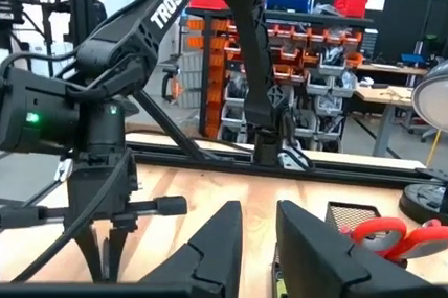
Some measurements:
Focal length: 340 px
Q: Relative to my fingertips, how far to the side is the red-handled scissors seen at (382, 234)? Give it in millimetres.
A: right 113 mm
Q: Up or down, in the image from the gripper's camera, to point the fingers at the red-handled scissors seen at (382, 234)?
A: down
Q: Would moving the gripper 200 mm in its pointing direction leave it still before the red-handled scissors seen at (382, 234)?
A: no
